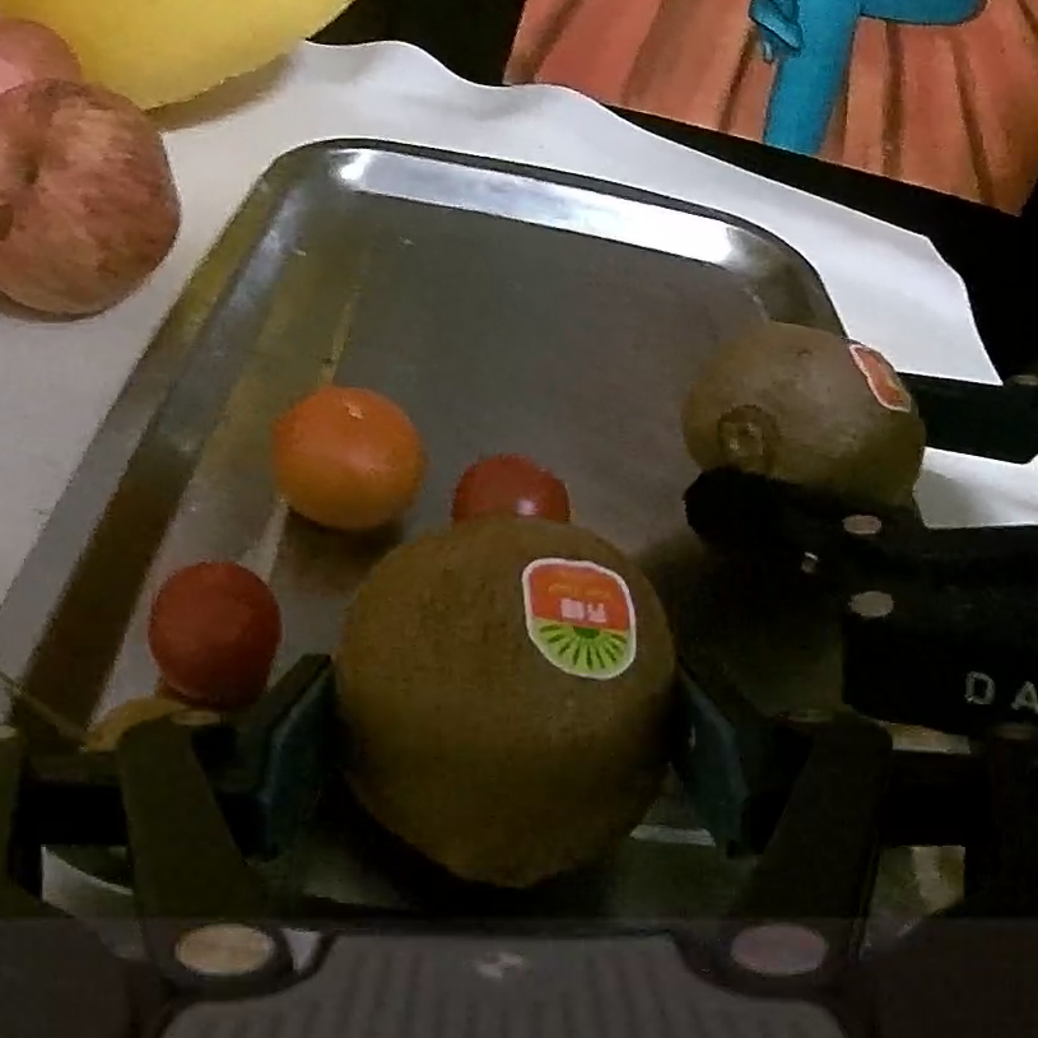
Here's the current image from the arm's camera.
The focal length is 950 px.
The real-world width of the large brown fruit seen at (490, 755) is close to 2.0in.
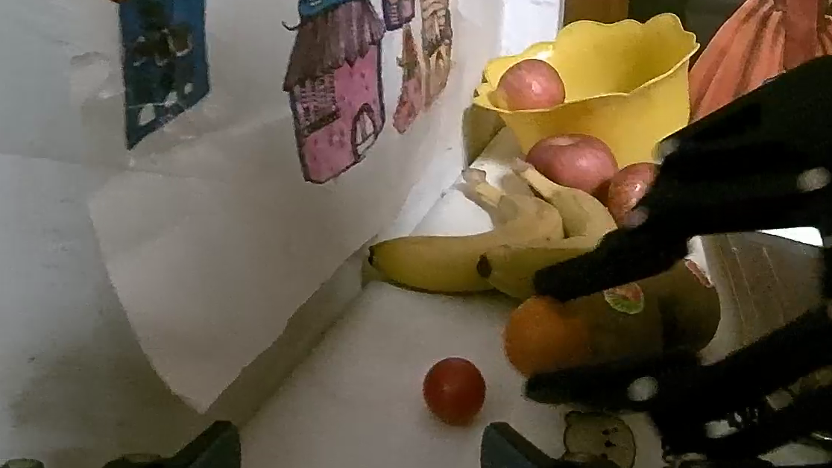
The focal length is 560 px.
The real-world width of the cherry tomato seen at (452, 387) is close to 0.9in.
